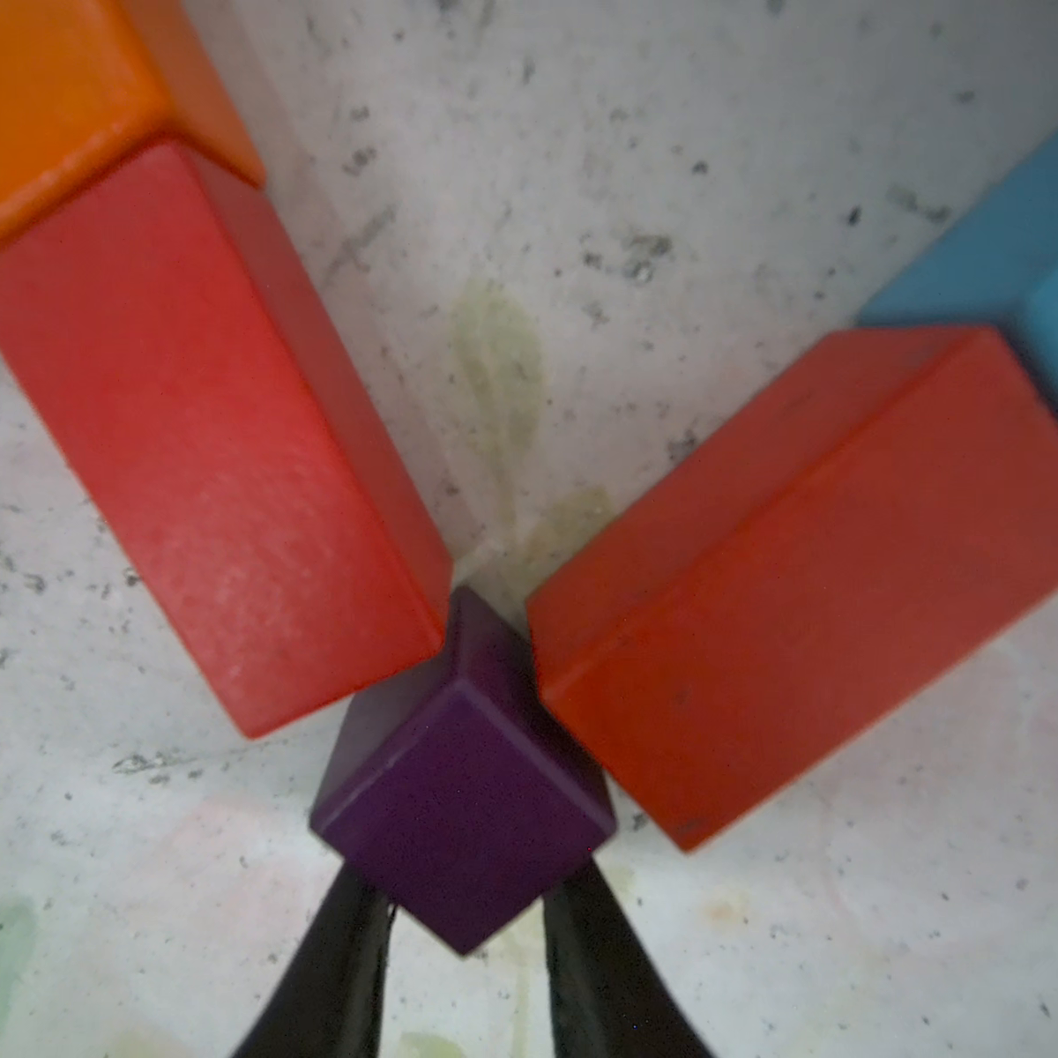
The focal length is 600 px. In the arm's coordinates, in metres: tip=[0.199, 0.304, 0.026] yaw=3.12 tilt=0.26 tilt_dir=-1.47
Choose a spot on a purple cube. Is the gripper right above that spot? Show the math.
Purple cube: at (461, 814)
Going straight down, the gripper lands at: (463, 859)
Gap right in the image: about 0.000 m
Gap up in the image: about 0.020 m
Image right, in the arm's axes = (cos(yaw), sin(yaw)) = (cos(3.12), sin(3.12)) = (-1.000, 0.022)
Image up, in the arm's axes = (-sin(yaw), cos(yaw)) = (-0.022, -1.000)
Move = gap right * image right + gap up * image up = 0.000 * (-1.000, 0.022) + 0.020 * (-0.022, -1.000) = (0.000, -0.020) m
Target = tip + move = (0.199, 0.304) + (0.000, -0.020) = (0.199, 0.284) m
Distance to move = sqrt(0.000^2 + (-0.020)^2) = 0.02000 m
Lined up (within 0.02 m)? 0.02000 >= 0.02, so no
